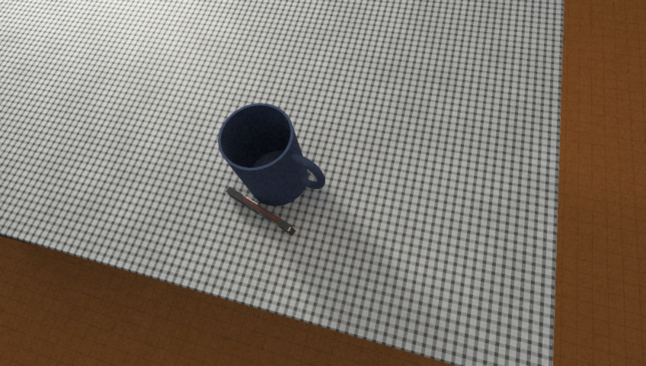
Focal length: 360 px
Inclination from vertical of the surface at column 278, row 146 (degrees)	0 degrees
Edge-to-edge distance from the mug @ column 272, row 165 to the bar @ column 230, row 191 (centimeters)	0.7 cm
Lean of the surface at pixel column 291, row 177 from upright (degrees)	0 degrees
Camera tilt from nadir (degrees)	24 degrees
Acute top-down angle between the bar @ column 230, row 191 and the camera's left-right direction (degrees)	33 degrees
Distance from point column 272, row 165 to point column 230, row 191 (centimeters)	12.2 cm
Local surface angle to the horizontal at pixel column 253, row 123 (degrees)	90 degrees
